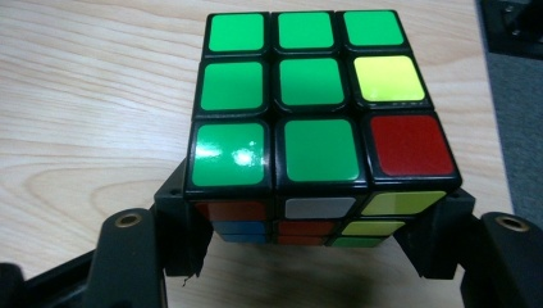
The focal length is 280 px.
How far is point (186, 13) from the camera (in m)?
0.167
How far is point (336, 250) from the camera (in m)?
0.106
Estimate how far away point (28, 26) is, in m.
0.161
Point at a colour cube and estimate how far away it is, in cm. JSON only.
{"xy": [322, 163], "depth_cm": 5.4}
